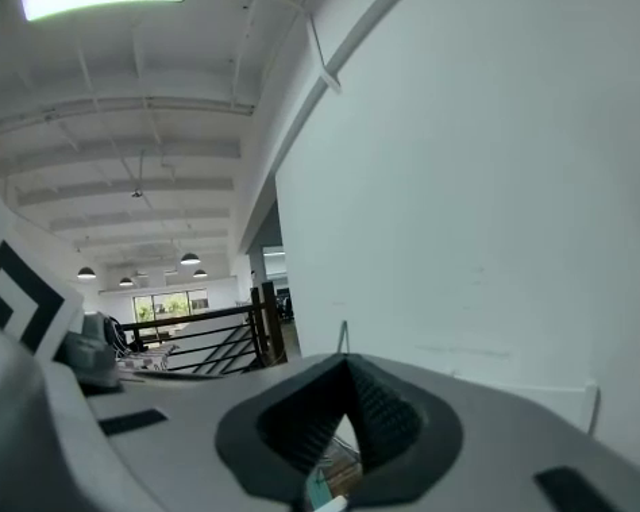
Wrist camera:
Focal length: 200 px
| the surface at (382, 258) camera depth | 64.4 centimetres |
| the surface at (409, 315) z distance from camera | 55.8 centimetres |
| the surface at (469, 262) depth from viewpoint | 38.9 centimetres |
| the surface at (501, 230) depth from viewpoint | 31.8 centimetres |
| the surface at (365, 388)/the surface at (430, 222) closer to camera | the surface at (365, 388) |
